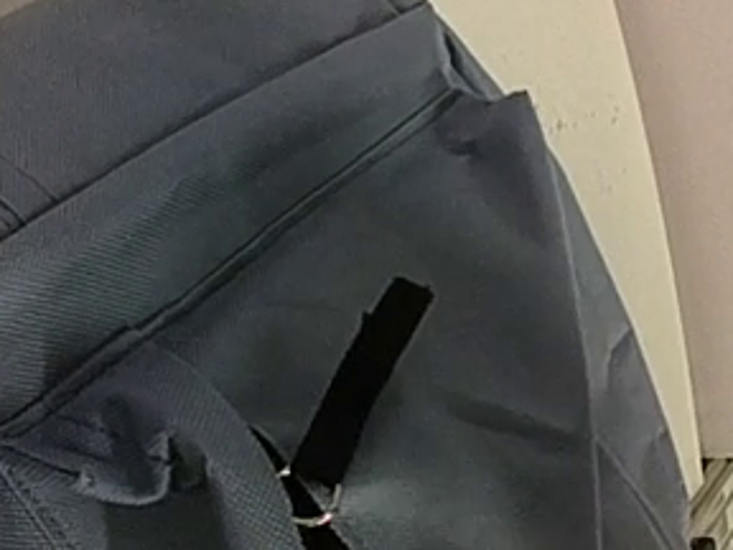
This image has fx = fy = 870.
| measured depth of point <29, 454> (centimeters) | 15 |
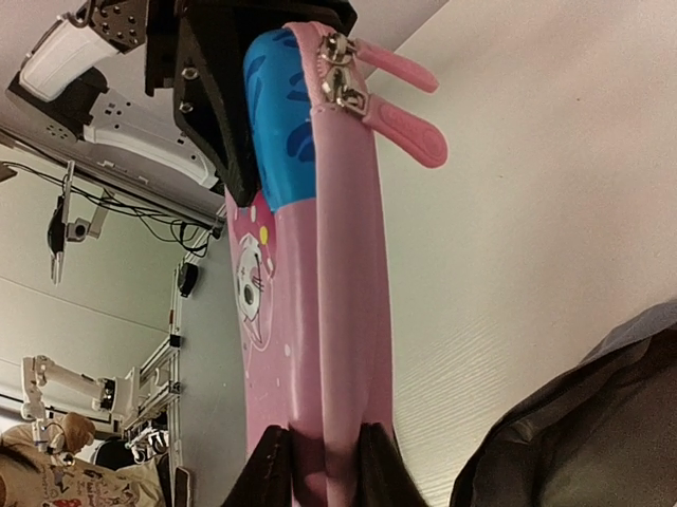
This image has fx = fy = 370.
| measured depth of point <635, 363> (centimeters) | 17 |
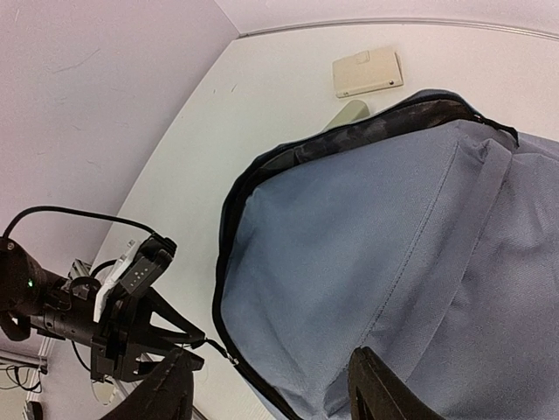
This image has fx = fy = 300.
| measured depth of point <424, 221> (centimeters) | 19 |
